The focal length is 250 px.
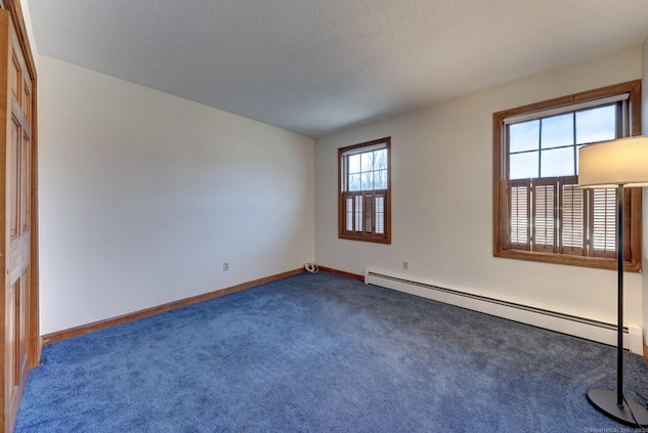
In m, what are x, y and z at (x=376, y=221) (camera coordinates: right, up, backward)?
(0.82, -0.08, -3.99)

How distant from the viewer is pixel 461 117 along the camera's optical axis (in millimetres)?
3060

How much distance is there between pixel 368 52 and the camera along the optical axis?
218 centimetres

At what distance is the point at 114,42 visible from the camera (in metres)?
2.04

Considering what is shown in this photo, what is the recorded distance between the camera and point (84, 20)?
71.3 inches

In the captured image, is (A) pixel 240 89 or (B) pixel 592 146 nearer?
(B) pixel 592 146

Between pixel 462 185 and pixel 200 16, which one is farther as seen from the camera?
pixel 462 185

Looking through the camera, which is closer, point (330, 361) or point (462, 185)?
point (330, 361)

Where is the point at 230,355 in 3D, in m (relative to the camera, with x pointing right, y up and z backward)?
(-0.75, -1.12, -2.05)

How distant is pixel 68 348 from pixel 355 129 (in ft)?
13.8

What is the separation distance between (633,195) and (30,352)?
488 cm

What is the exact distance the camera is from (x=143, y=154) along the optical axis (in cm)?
278

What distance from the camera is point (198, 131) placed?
3.21 m

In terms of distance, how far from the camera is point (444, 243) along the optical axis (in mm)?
3225

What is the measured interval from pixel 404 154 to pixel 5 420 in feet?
13.0

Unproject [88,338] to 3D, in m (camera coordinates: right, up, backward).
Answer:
(-2.14, -1.11, -2.32)

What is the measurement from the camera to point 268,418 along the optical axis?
1.44m

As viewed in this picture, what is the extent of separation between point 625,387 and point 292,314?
2.60 metres

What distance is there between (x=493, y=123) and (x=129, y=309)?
4403 millimetres

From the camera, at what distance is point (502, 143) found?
2.79m

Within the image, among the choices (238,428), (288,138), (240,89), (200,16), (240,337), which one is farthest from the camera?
(288,138)

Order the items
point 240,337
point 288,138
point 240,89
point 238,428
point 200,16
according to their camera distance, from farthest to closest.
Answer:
point 288,138, point 240,89, point 240,337, point 200,16, point 238,428

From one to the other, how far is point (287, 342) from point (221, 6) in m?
2.59
